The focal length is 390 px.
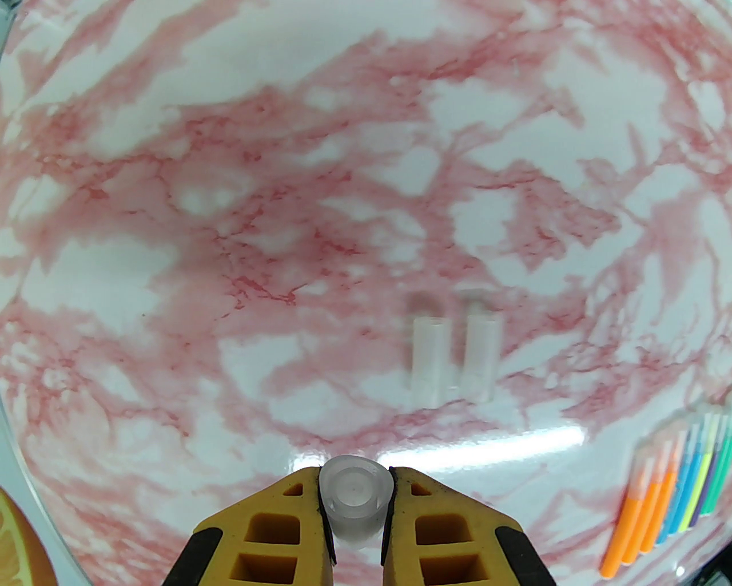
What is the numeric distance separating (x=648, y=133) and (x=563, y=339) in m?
0.125

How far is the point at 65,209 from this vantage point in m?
0.149

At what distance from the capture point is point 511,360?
6.42 inches

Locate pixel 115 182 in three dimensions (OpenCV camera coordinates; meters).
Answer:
(-0.113, -0.052, 0.148)

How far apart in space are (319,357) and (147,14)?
7.79 inches

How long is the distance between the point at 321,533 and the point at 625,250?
18.1cm

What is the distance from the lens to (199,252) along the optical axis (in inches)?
6.07

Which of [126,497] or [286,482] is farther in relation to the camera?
[126,497]

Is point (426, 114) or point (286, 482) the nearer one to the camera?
point (286, 482)

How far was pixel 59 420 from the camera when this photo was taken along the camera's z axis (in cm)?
16.8

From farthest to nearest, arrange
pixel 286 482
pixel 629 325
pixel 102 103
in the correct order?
1. pixel 629 325
2. pixel 102 103
3. pixel 286 482

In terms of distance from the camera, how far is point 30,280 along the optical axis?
154 millimetres

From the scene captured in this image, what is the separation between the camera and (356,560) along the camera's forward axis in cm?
18.1

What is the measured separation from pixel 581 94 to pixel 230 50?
0.548 feet

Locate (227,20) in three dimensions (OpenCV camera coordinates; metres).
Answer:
(-0.060, -0.128, 0.137)

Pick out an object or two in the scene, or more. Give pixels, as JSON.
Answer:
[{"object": "clear cap", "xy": [356, 503]}]

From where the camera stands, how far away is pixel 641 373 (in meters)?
0.166

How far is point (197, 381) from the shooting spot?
0.536ft
